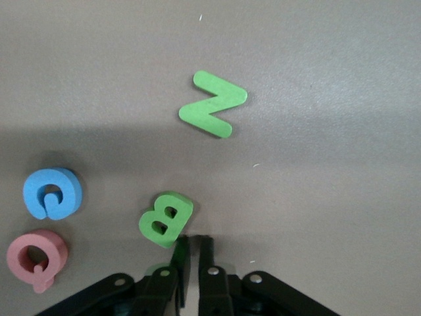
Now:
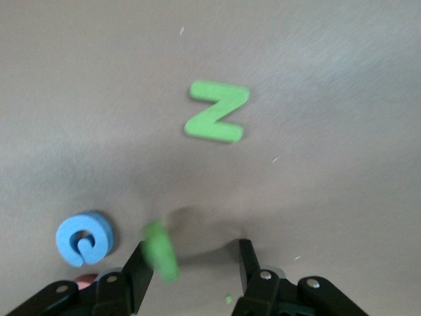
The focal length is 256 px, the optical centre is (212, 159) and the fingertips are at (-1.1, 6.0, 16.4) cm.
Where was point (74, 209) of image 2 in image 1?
[49, 162]
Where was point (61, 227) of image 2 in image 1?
[31, 176]
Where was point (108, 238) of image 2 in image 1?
[76, 199]
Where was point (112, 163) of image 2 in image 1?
[100, 127]
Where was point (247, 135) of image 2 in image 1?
[235, 135]
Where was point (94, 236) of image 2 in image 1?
[63, 193]
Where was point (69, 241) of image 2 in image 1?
[36, 192]
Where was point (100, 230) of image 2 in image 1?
[70, 189]
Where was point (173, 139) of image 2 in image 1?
[165, 120]
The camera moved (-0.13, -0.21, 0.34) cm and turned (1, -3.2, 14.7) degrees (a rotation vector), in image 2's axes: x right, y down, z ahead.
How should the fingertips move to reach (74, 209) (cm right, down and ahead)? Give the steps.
Same point in image 1: (49, 162)
Lens distortion: small
Corrected for the turn = (49, 162) rotated by (-1, 3.2, -14.7) degrees = (74, 204)
Disparity in y = 204 - 209 = -5 px, too small to triangulate
Depth ≈ 15.5 cm
Right of the camera ≈ -8.5 cm
Down from the camera ≈ 3.1 cm
From the fingertips = (right, down, depth) - fingertips = (-8.5, 3.1, 15.5) - (-1.1, 6.0, 16.4) = (-7.4, -2.9, -0.9) cm
Is that point where the fingertips would close? no
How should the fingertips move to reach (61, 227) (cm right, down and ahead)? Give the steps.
Same point in image 1: (31, 176)
Lens distortion: small
Corrected for the turn = (31, 176) rotated by (-1, 3.2, -14.7) degrees = (61, 222)
Disparity in y = 222 - 227 = -5 px, too small to triangulate
Depth ≈ 14.8 cm
Right of the camera = (x - centre x) · depth / focal length = (61 - 212) · 14.8 / 256 = -8.7 cm
Down from the camera = (y - centre y) · depth / focal length = (227 - 159) · 14.8 / 256 = 3.9 cm
From the fingertips = (right, down, depth) - fingertips = (-8.7, 3.9, 14.8) - (-1.1, 6.0, 16.4) = (-7.6, -2.1, -1.6) cm
Is that point where the fingertips would close? no
